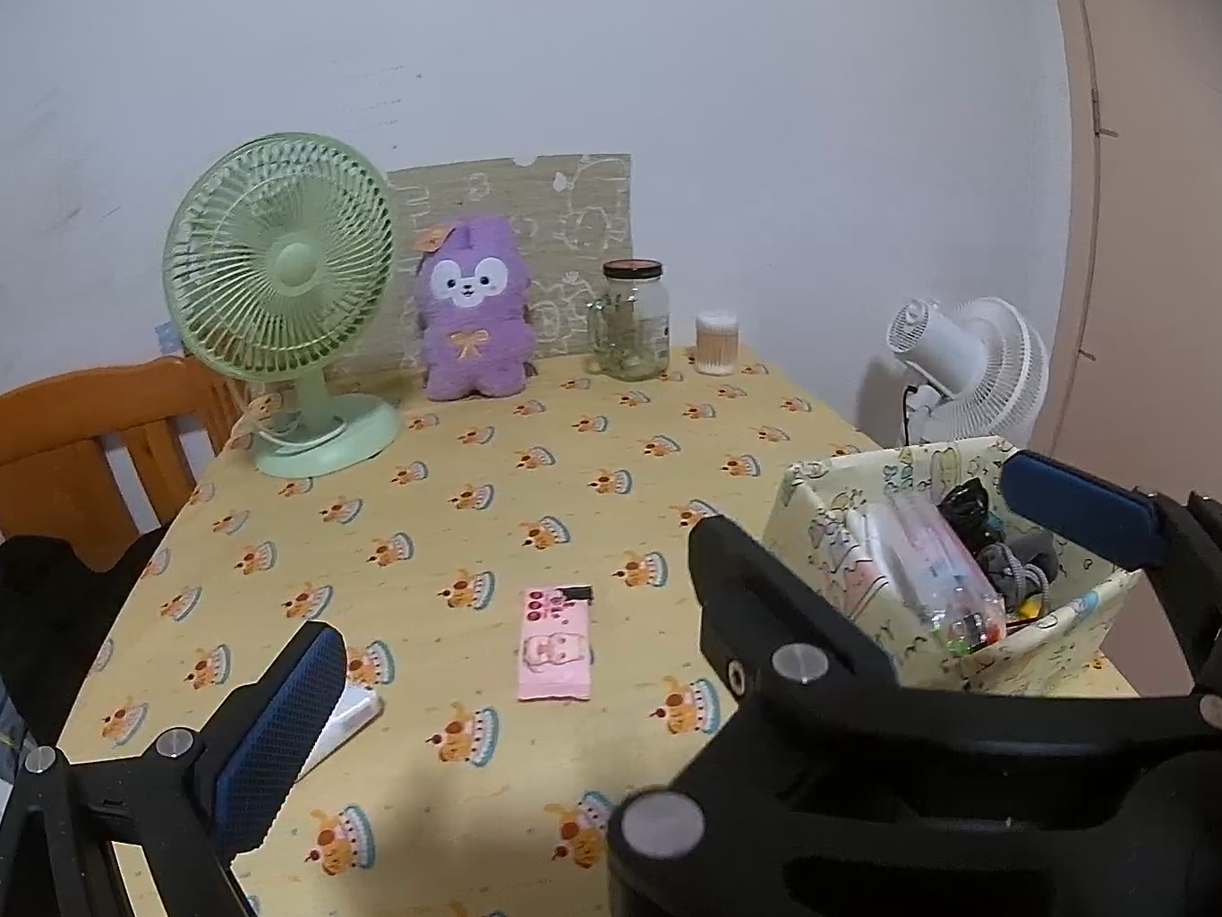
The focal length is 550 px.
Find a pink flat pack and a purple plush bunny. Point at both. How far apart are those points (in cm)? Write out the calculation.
Pink flat pack: at (555, 645), depth ≈ 30.2 cm
Purple plush bunny: at (474, 316), depth ≈ 60.8 cm
Difference in the image plane ≈ 29.2 cm
Depth difference = 60.8 − 30.2 = 30.6 cm
Distance = √(difference in the image plane² + depth difference²) = √(29.2² + 30.6²) = 42.3 cm
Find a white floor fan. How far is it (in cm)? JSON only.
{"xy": [971, 374], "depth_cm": 67.2}
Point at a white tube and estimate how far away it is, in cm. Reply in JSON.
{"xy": [349, 719], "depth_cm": 25.3}
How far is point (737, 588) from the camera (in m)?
0.09
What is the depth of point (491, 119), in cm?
58.8
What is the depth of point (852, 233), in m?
0.74
